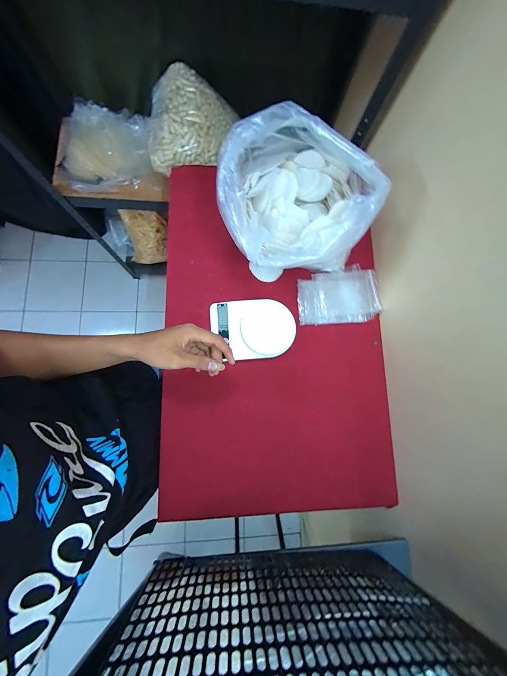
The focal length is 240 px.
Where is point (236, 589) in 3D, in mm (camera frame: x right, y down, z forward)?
(-25, 366, 350)

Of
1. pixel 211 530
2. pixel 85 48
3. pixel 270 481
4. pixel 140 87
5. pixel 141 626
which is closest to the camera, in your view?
pixel 141 626

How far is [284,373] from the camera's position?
1.771 ft

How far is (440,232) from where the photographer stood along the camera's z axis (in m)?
0.48

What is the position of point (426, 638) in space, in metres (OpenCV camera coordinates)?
(0.204, 0.354, 0.283)

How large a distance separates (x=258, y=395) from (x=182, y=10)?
92.8cm

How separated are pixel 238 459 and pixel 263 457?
0.06m

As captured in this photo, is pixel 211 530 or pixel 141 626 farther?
pixel 211 530

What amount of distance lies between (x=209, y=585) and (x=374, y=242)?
2.414 ft

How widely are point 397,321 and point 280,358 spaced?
286 millimetres

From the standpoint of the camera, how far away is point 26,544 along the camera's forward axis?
18.2 centimetres

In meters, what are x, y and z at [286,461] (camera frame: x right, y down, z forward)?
(0.070, 0.261, 0.506)

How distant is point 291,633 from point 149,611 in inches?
7.40

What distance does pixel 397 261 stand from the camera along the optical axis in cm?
54.8

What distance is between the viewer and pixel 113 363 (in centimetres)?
35.3

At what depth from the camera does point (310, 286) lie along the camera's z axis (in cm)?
55.6

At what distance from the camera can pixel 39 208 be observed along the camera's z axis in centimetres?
134.9

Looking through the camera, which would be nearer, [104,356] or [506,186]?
[104,356]

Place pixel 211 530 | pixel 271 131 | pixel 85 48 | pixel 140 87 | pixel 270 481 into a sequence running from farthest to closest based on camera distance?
pixel 211 530, pixel 140 87, pixel 85 48, pixel 270 481, pixel 271 131

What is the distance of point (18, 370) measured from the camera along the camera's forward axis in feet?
1.01

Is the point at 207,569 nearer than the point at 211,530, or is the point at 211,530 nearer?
the point at 207,569

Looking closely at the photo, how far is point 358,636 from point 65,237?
196.0 centimetres

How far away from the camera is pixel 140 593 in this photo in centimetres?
35.5
